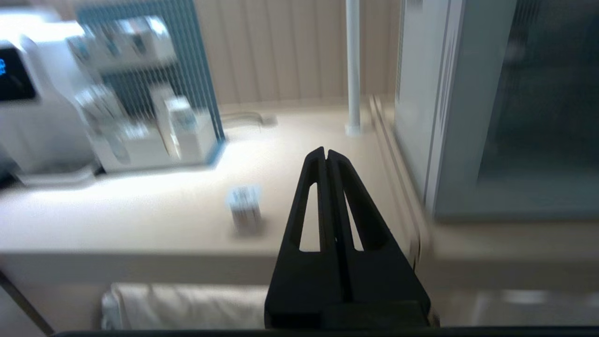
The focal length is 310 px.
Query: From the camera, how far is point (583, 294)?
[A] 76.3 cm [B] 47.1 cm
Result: [B]
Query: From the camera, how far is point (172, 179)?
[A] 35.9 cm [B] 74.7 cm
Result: [B]
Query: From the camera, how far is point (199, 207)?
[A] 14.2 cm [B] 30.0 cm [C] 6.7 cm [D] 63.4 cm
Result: [D]
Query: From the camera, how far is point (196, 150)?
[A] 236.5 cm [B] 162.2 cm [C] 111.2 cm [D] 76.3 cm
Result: [D]
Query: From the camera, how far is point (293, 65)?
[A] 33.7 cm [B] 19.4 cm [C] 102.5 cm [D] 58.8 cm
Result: [C]
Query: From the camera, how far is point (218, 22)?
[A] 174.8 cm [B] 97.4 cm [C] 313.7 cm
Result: [B]
